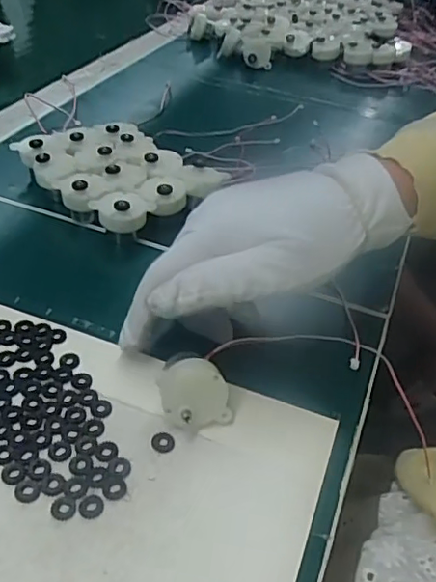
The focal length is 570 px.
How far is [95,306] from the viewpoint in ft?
1.111

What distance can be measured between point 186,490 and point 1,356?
0.417 ft

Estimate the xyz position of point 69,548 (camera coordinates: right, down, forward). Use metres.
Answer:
(-0.061, 0.106, 0.229)

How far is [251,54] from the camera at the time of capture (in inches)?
25.90

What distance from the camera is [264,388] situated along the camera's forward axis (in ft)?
0.990

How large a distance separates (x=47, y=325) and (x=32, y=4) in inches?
63.04

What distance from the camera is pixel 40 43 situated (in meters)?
1.785

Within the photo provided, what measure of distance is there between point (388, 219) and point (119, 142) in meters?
0.242

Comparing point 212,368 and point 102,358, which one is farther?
point 102,358

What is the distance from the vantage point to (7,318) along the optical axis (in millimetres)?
326

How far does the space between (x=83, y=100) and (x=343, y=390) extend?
40.6 centimetres

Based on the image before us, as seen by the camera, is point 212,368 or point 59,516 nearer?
point 59,516

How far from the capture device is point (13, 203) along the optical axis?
16.51 inches

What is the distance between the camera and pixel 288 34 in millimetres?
687

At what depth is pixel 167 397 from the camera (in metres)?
0.267

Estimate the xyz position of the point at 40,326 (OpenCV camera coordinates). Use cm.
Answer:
(-10.2, 2.1, 32.2)

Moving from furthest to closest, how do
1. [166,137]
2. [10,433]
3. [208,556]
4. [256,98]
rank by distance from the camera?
[256,98]
[166,137]
[10,433]
[208,556]

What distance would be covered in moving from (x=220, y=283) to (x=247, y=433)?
78 mm

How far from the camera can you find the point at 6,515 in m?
0.236

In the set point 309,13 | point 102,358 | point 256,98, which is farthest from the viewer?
point 309,13

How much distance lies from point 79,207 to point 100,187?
20mm

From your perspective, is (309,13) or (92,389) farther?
(309,13)

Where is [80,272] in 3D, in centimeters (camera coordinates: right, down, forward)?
(-8.9, -1.2, 36.6)
